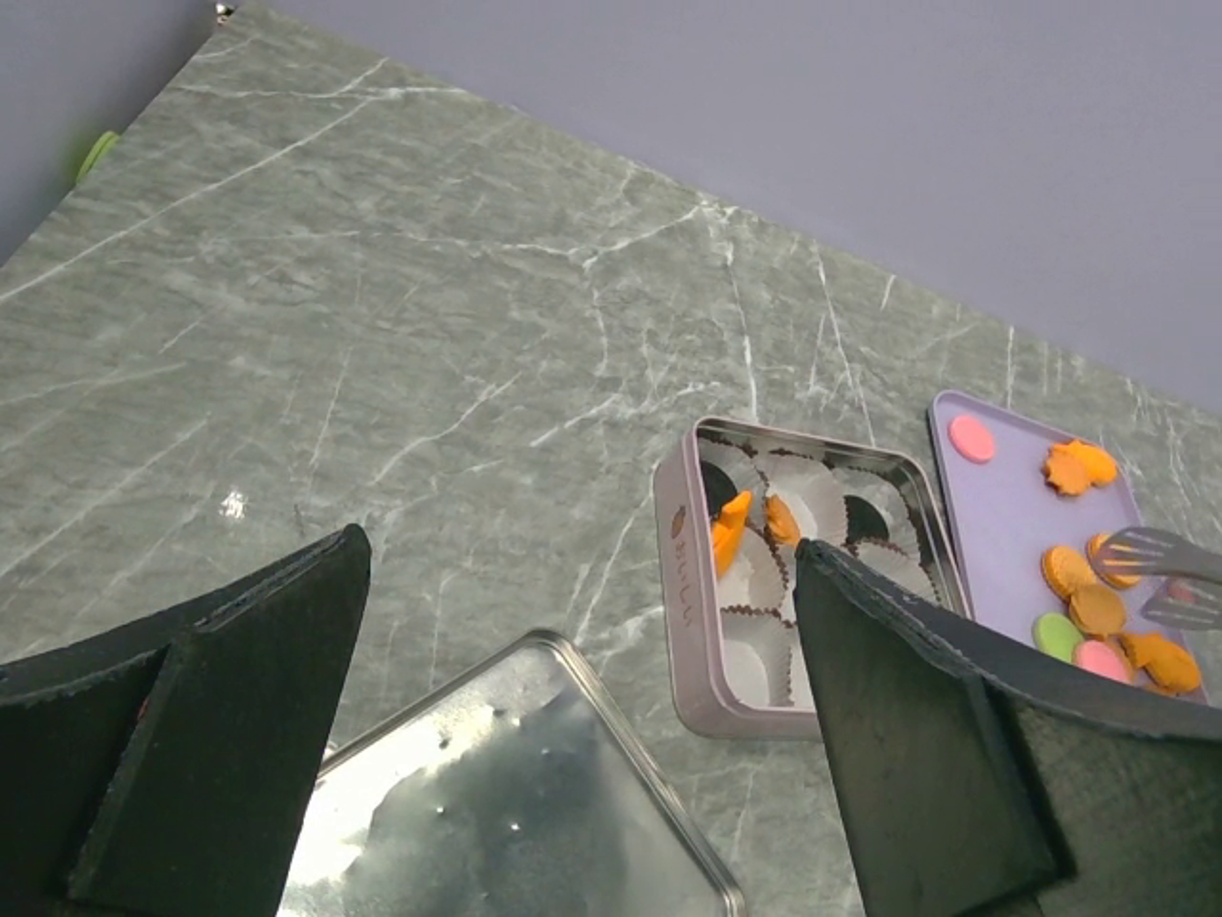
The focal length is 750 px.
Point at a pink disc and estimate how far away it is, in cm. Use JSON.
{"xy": [974, 444], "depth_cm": 63.5}
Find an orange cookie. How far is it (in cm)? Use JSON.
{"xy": [1096, 610], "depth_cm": 55.6}
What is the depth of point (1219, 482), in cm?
77.1
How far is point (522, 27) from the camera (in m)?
0.600
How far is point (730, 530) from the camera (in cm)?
44.5
